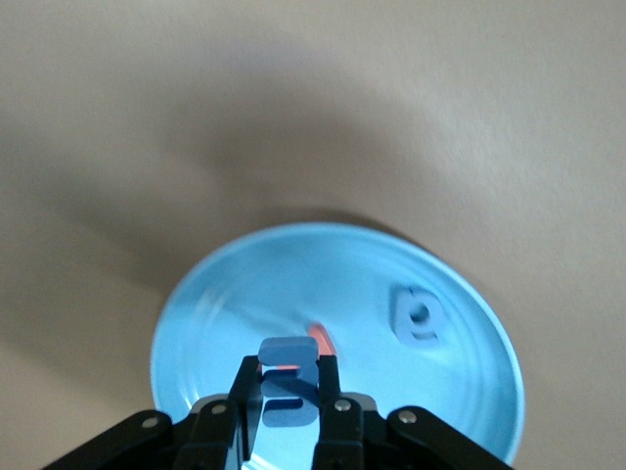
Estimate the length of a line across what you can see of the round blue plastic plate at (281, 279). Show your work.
Real span ≈ 17.4 cm
Opposite edges: (164, 310), (514, 354)
Span in the image = √((514 - 164)² + (354 - 310)²) = 353 px
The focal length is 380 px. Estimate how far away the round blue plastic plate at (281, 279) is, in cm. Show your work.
Distance from the camera = focal length · real span / span in the image = 380 · 17.4 / 353 = 18.7 cm
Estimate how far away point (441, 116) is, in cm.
17.8
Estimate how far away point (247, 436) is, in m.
0.126
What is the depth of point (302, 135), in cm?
19.0
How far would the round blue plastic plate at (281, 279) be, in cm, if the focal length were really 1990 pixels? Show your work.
Distance from the camera = focal length · real span / span in the image = 1990 · 17.4 / 353 = 98.1 cm
